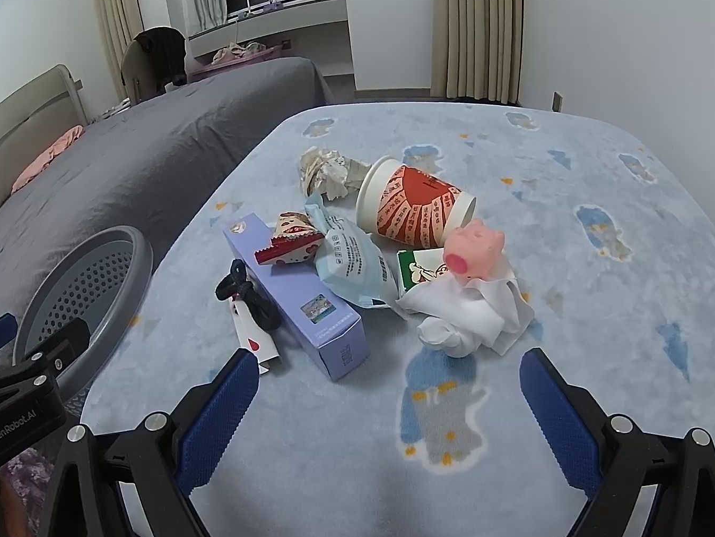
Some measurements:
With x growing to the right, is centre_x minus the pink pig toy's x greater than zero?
no
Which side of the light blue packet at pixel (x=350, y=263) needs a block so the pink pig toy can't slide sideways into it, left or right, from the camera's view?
right
